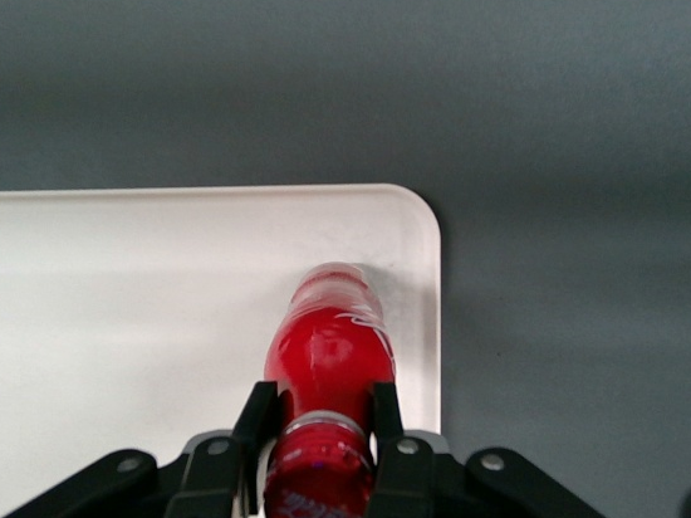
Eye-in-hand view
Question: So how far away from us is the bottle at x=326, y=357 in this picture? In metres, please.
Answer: 0.165

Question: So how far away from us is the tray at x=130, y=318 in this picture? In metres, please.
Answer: 0.324

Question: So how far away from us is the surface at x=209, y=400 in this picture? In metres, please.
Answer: 0.324

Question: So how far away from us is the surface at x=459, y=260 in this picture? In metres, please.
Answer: 0.306

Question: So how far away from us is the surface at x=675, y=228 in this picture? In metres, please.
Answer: 0.296

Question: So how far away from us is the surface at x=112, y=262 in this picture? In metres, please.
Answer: 0.321

